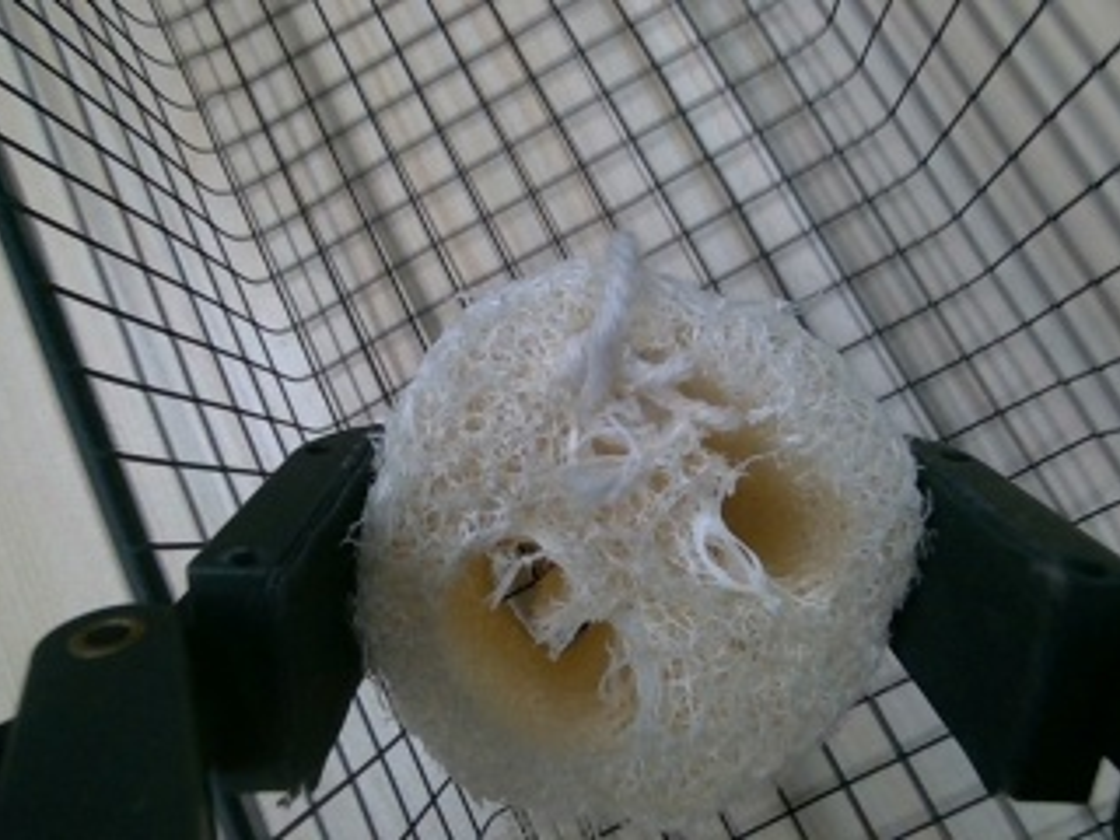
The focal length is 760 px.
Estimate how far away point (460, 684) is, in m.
0.068
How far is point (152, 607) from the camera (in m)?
0.067
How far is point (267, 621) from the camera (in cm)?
6.3
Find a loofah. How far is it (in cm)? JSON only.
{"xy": [638, 533], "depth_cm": 6.6}
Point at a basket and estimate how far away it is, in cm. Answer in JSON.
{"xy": [1072, 152], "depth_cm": 16.3}
